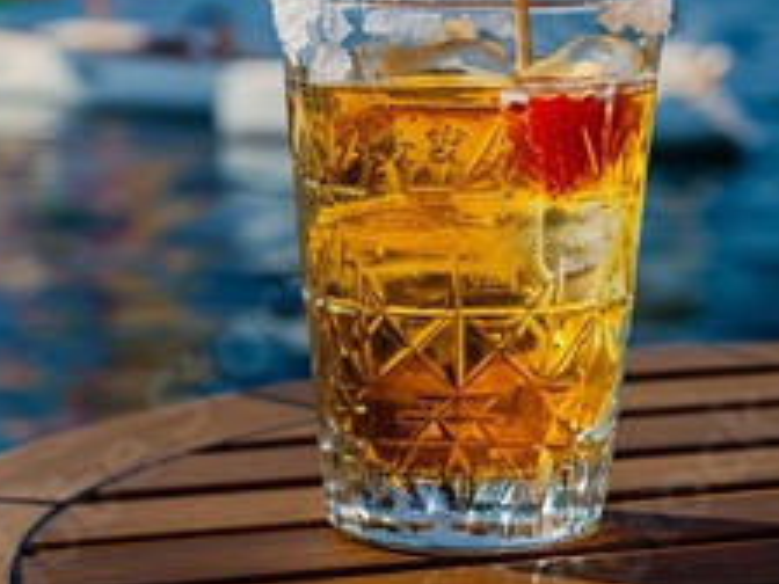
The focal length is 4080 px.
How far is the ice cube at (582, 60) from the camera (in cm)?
83.3
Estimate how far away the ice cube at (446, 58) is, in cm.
83.3
